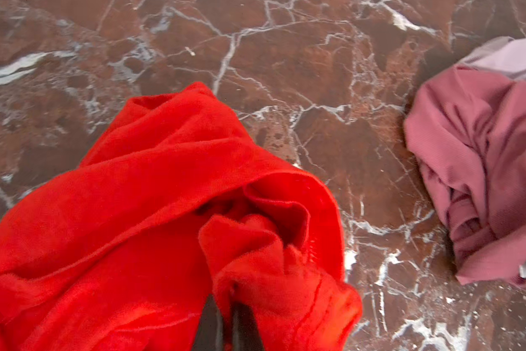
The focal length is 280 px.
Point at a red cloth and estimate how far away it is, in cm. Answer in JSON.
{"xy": [519, 170], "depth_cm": 25.4}
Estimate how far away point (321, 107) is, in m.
0.317
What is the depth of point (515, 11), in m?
0.420
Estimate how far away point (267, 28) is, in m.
0.328
